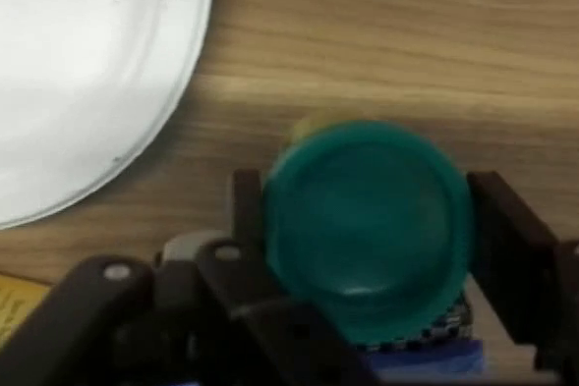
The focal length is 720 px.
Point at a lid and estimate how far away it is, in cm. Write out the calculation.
Location: (369, 201)
Endpoints: (365, 121), (373, 341)
Apparent size = √((373 - 365)² + (341 - 121)²) = 220 px
True size ≈ 5.0 cm
Distance from the camera = focal length × true size / apparent size = 720 × 5.0 / 220 = 16.4 cm
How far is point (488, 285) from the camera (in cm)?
15.2
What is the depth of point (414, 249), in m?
0.168
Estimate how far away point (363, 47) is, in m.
0.264
